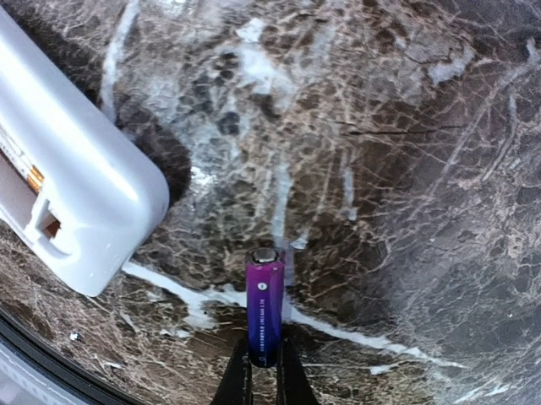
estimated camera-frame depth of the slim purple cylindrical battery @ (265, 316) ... 8cm
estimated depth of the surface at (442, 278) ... 8cm
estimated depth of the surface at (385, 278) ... 8cm
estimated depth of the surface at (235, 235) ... 8cm
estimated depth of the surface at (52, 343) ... 12cm
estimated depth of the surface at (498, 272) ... 8cm
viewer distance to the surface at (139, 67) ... 6cm
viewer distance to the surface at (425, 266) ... 8cm
